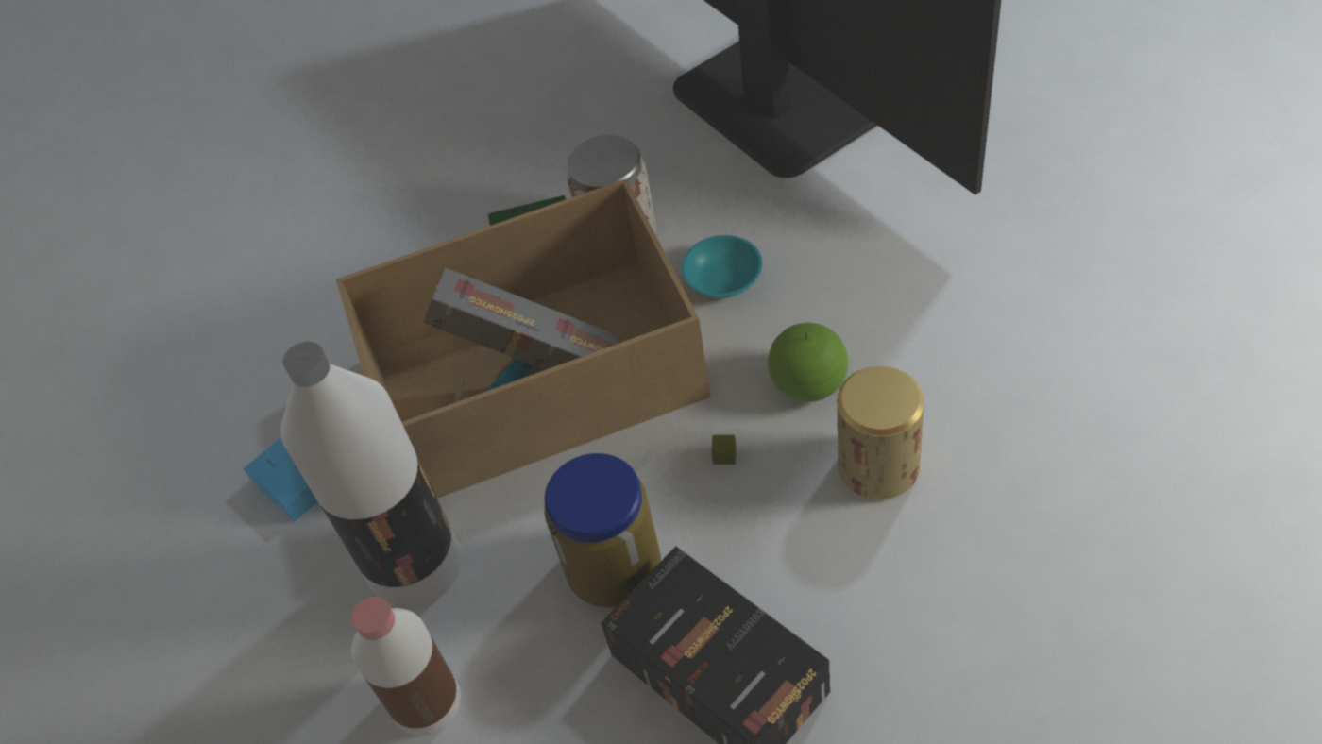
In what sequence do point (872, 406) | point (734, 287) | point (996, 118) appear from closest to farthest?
point (872, 406), point (734, 287), point (996, 118)

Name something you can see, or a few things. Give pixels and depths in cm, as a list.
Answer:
- can (879, 431): 111.1 cm
- bottle (403, 667): 102.0 cm

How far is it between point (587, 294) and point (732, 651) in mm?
468

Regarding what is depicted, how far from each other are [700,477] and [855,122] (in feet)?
1.604

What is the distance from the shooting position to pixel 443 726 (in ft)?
3.641

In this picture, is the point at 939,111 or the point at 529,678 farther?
the point at 939,111

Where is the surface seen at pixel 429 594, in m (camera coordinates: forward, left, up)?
(1.175, 0.206, -0.198)

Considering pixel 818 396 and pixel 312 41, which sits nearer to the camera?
pixel 818 396

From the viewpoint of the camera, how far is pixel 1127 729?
1043mm

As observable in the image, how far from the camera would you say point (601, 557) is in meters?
1.085

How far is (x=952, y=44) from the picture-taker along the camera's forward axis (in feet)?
3.947

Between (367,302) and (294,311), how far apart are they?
6.12 inches

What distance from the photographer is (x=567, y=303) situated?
4.522ft

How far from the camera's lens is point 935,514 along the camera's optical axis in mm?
1180

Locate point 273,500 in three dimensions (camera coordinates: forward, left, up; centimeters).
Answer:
(125.9, 36.9, -12.3)

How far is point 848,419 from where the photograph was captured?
1.122 metres

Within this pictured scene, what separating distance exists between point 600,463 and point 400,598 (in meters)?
0.228

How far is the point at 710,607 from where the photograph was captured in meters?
1.080
